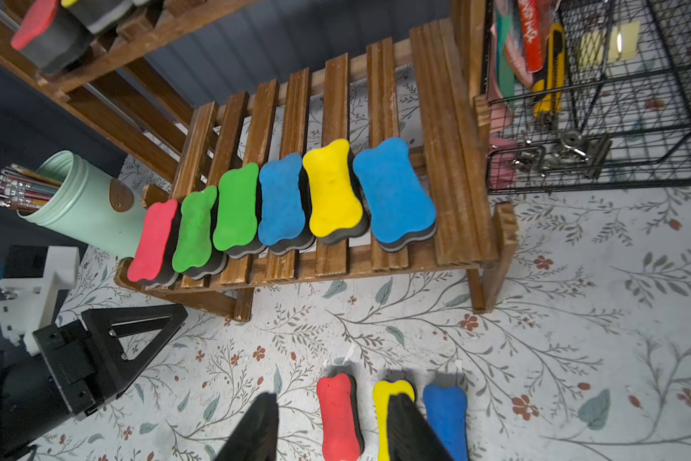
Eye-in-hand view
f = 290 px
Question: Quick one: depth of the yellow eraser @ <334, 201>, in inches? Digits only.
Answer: 7.9

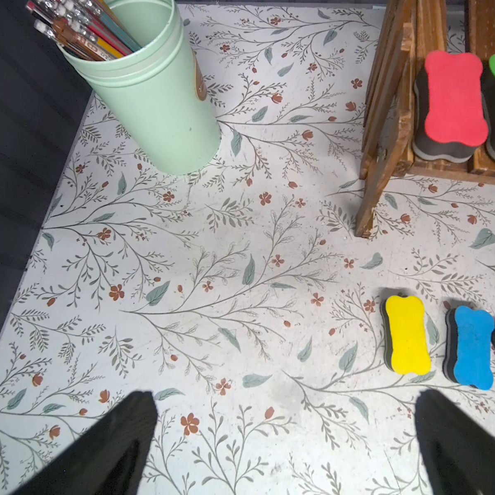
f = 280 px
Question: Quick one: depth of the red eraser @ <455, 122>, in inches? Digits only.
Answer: 6.8

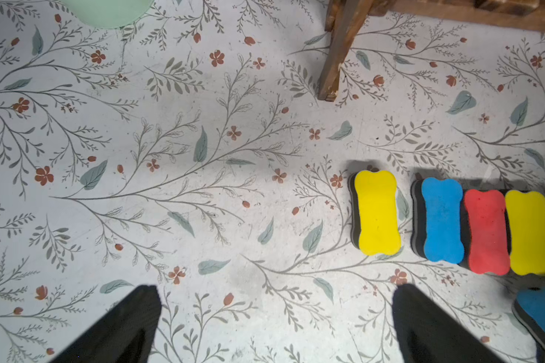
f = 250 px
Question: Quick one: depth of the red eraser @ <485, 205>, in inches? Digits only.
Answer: 8.9

